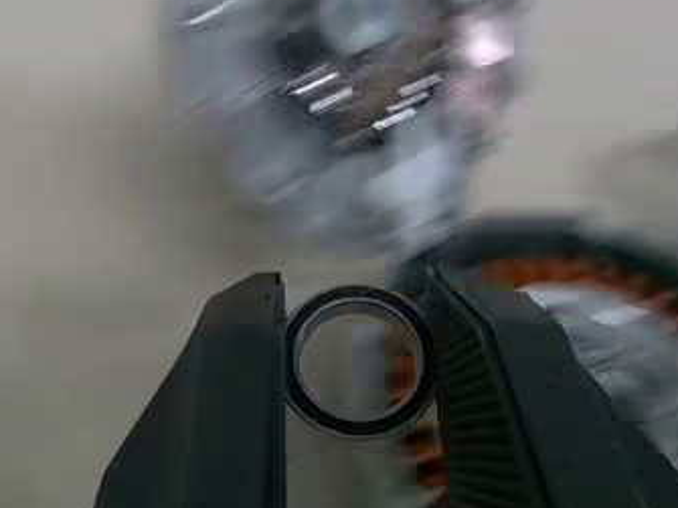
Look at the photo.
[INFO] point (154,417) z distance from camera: 7.1 centimetres
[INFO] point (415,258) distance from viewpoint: 16.2 centimetres
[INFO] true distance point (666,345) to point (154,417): 12.3 centimetres
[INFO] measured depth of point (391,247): 15.8 centimetres
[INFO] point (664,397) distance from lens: 15.4 centimetres
